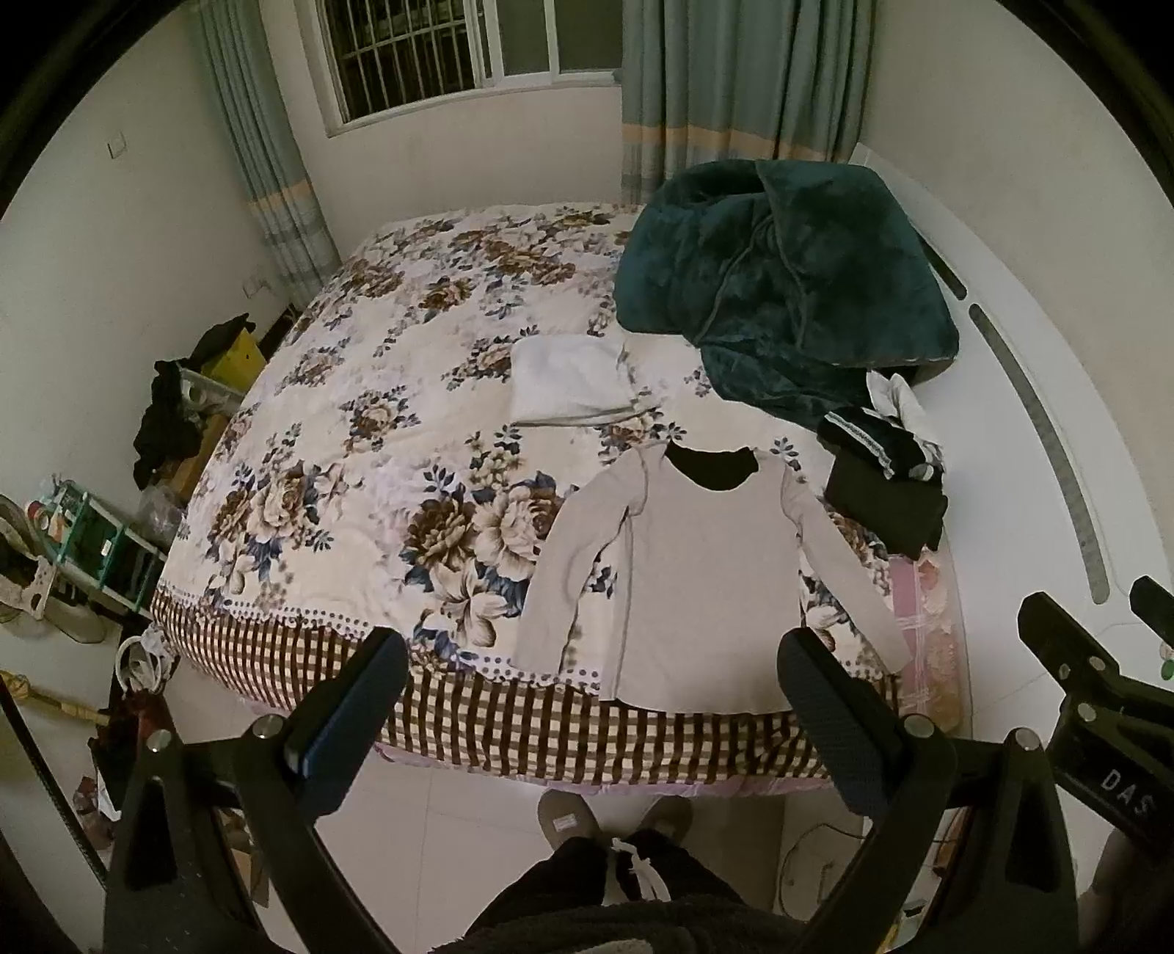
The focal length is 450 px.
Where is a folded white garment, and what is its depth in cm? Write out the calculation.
Position in the image: (572, 381)
Opposite edges: (511, 380), (633, 380)
Size in pixels = 633 - 511 = 122 px
Real size ≈ 23.9 cm
Distance = focal length × real size / size in pixels = 450 × 23.9 / 122 = 88.2 cm
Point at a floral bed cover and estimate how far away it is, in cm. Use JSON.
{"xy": [381, 455], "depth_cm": 86.3}
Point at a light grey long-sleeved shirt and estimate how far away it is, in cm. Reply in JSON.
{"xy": [704, 580], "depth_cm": 71.5}
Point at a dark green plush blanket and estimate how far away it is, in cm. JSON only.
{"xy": [778, 271], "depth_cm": 92.9}
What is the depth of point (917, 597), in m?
0.669
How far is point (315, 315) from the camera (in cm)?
119.2
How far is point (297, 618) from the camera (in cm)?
67.7
